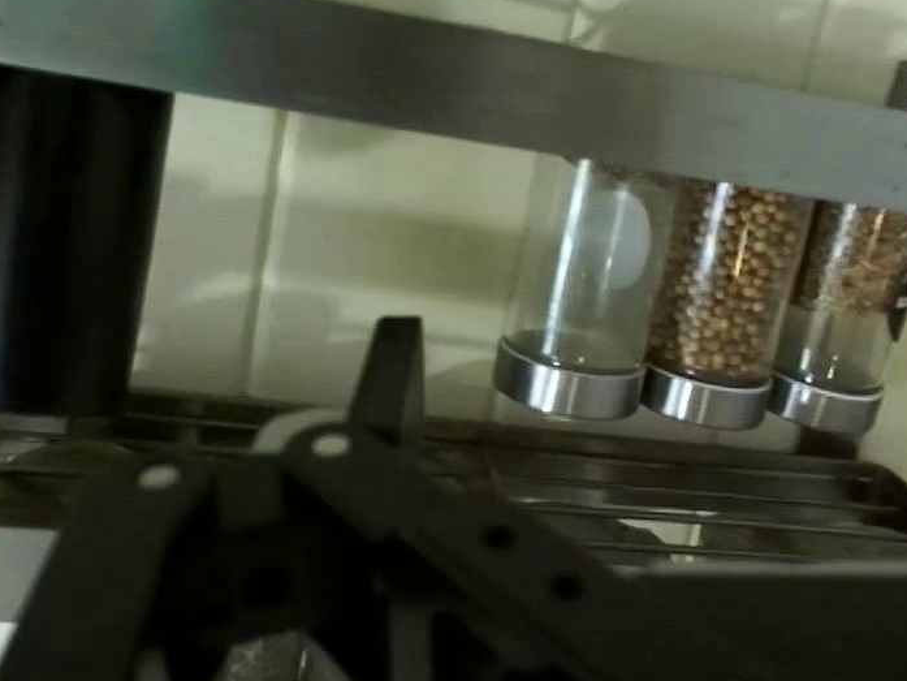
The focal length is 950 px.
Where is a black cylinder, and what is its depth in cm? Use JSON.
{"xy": [57, 232], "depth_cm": 20.3}
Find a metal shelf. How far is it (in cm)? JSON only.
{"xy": [463, 77], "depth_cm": 21.1}
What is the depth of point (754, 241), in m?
0.28
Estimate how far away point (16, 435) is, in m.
0.27
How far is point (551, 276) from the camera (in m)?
0.27
